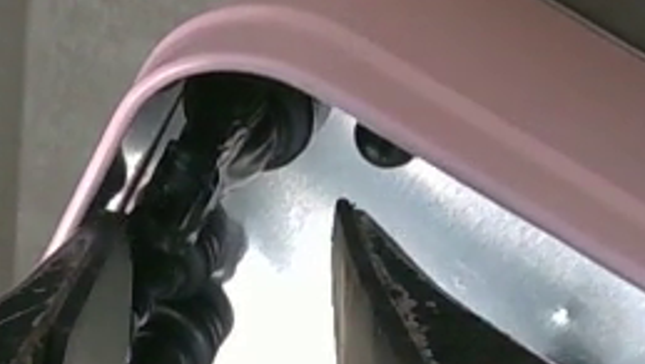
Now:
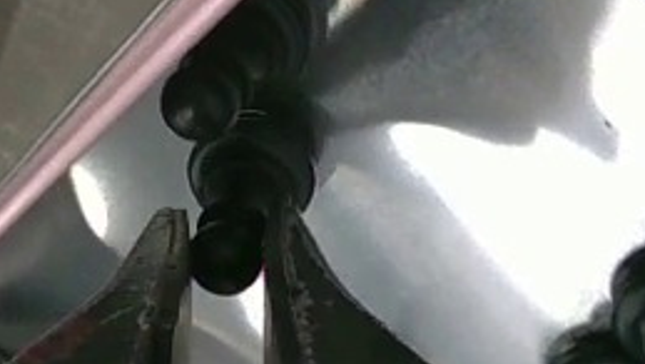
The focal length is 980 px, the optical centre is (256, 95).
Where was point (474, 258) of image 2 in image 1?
out of view
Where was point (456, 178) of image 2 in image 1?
hidden
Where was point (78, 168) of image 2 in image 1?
hidden
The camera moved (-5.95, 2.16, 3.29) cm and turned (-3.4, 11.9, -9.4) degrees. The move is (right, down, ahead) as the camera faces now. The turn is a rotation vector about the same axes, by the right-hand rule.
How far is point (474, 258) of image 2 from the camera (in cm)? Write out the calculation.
Same point in image 1: out of view, so can't triangulate
Depth ≈ 17.2 cm
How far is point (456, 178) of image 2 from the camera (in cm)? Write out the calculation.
Same point in image 1: hidden, so can't triangulate
Depth ≈ 16.5 cm
